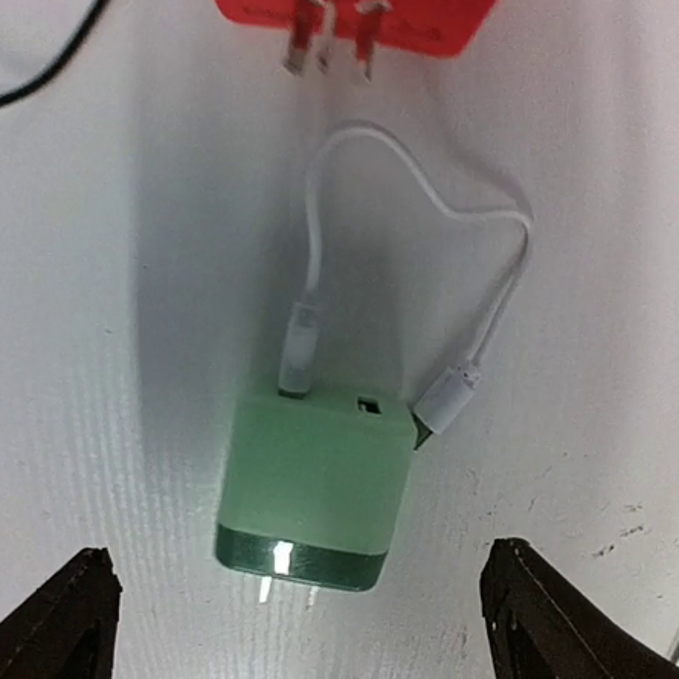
**To shift a zoomed-in viewing window from the green charger over to the red plug, would the window move left or right?**
right

**If the items were numbered upward starting from the bottom of the picture, which of the red plug or the green charger gets the smaller number?**
the green charger

**Going sideways from the right border of the picture to the green charger, would the path cross the red plug's horizontal position?**
yes

